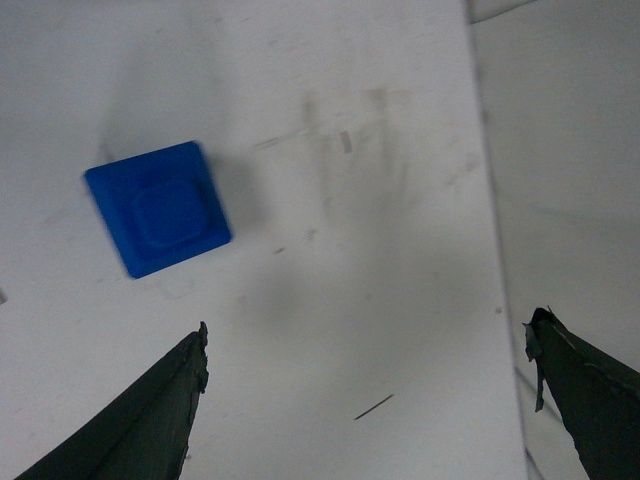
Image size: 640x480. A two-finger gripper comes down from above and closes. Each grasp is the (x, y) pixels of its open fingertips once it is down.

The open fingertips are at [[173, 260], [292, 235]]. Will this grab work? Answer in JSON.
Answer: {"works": false, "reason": "finger_hits_object"}

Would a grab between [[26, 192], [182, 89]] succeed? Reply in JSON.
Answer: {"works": false, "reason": "slips"}

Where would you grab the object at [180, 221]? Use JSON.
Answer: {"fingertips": [[81, 233], [229, 184]]}

